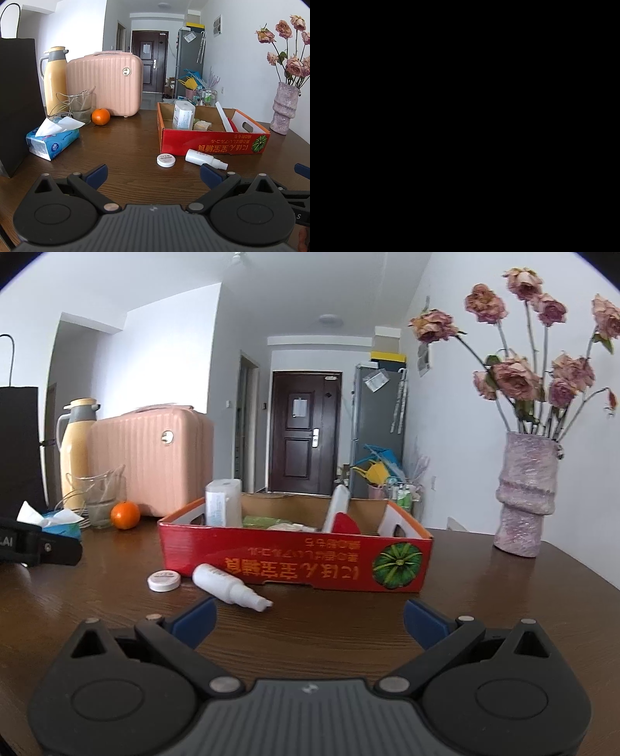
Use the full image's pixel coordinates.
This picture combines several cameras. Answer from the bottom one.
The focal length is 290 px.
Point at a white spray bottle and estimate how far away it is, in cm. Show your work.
Location: (229, 586)
Edges: (225, 602), (238, 578)
Span in the image = √((238 - 225)² + (602 - 578)²) = 27 px
True span ≈ 2.8 cm
Depth = focal length × true span / span in the image = 290 × 2.8 / 27 = 30.1 cm
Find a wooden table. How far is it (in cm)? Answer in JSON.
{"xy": [504, 601], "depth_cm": 30.9}
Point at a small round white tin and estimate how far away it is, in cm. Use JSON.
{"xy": [164, 581], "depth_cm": 30.6}
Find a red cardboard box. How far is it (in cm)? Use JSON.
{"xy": [294, 558], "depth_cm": 32.3}
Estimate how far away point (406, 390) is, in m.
2.682
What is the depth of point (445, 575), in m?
0.387
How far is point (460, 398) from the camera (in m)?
1.295
